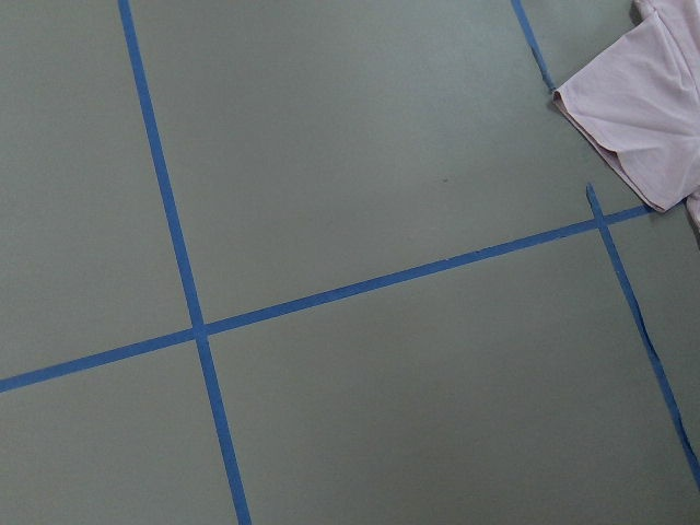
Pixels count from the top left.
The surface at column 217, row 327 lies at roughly 44.6 cm from the camera.
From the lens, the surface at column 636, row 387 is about 48.2 cm away.
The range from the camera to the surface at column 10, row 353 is 42.1 cm.
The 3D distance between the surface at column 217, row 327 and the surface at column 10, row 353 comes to 16.9 cm.
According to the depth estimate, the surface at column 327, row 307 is 46.2 cm from the camera.
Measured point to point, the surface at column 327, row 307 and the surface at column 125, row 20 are 34.2 cm apart.
